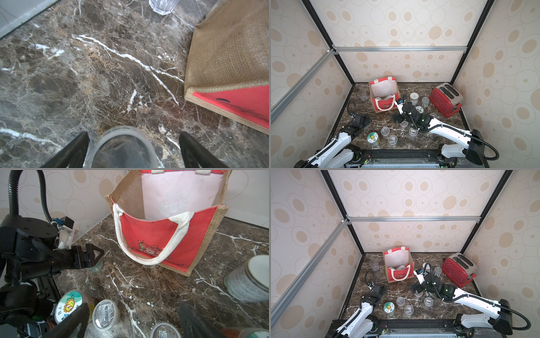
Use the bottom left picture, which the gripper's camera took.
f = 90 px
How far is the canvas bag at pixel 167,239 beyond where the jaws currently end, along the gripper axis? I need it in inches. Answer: 4.9 inches
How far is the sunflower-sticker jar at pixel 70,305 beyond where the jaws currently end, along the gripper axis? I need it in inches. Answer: 4.3 inches
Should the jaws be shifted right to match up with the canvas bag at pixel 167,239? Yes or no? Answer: yes
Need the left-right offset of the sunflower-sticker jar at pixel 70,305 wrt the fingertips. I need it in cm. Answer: 17.9 centimetres left
